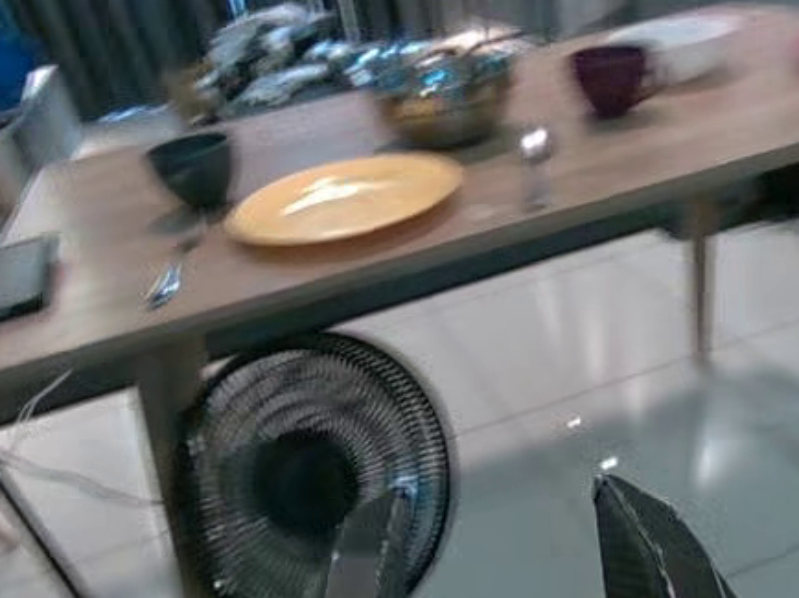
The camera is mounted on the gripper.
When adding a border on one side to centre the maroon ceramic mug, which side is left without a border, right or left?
left
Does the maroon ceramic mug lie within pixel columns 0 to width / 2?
no
